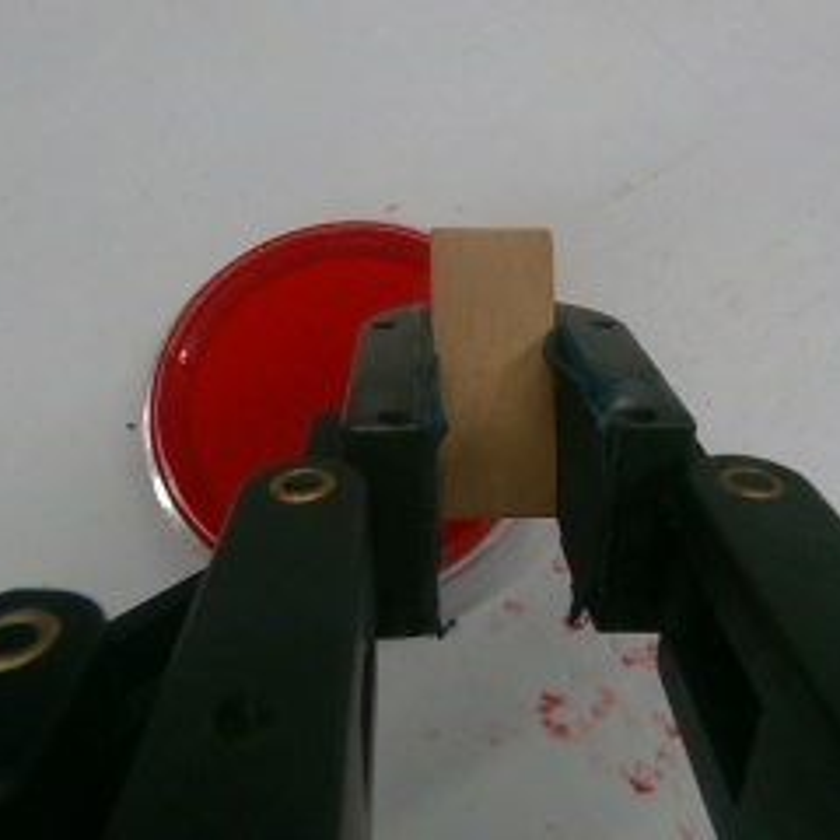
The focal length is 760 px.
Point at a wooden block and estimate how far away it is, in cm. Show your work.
Position in the image: (491, 264)
Edge pixels: (490, 228), (496, 515)
Size in pixels = √((496 - 490)² + (515 - 228)²) = 287 px
Physical size ≈ 3.9 cm
Depth = focal length · physical size / size in pixels = 760 · 3.9 / 287 = 10.3 cm
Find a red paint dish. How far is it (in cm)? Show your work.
Position in the image: (260, 344)
Edge pixels: (154, 475), (383, 225)
Size in pixels = √((383 - 154)² + (475 - 225)²) = 339 px
Physical size ≈ 6.6 cm
Depth = focal length · physical size / size in pixels = 760 · 6.6 / 339 = 14.8 cm
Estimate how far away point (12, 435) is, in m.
0.159
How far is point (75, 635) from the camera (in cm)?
6.1
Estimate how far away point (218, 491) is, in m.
0.142
